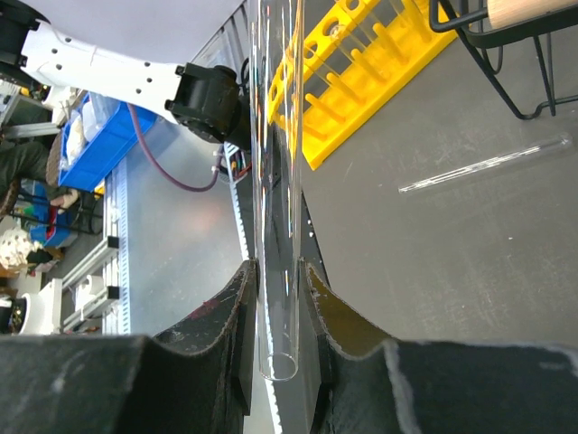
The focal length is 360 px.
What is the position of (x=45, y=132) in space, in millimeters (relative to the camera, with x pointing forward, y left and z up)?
(2819, 1960, 705)

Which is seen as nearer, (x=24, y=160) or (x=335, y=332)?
(x=335, y=332)

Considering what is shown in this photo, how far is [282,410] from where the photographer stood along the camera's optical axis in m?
0.422

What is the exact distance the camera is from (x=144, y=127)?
0.829 meters

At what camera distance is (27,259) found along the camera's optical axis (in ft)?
11.606

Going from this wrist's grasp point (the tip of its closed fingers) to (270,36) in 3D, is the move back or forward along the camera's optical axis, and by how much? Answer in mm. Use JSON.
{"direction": "back", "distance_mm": 42}

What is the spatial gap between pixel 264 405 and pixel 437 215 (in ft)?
1.020

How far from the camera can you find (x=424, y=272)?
350 mm

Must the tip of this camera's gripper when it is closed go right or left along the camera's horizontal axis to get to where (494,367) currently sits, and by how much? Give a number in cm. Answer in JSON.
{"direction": "right", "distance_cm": 2.3}

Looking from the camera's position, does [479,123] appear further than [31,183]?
No

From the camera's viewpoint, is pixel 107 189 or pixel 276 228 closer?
pixel 276 228

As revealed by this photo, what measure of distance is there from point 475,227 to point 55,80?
508 millimetres

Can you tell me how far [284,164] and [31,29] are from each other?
478 millimetres

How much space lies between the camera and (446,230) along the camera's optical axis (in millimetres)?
344

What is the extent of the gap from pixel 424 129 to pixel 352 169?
3.67 inches

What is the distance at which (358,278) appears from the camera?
15.54 inches

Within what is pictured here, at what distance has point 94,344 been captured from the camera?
3.3 cm

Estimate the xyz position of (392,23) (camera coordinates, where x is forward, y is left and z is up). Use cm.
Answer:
(41.8, -12.3, 23.5)

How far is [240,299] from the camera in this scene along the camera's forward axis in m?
0.098

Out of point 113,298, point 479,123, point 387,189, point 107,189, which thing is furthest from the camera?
point 107,189

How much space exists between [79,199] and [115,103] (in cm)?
291.9

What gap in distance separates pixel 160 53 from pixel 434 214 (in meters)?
0.652

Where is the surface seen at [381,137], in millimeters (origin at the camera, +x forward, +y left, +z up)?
(414, -108, 96)

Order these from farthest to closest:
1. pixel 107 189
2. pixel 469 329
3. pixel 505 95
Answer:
pixel 107 189 → pixel 469 329 → pixel 505 95

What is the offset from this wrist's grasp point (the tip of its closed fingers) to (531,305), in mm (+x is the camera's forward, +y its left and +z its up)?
(137, -202, -49)

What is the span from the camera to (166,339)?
0.230ft

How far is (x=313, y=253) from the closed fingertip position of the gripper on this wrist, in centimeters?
29.6
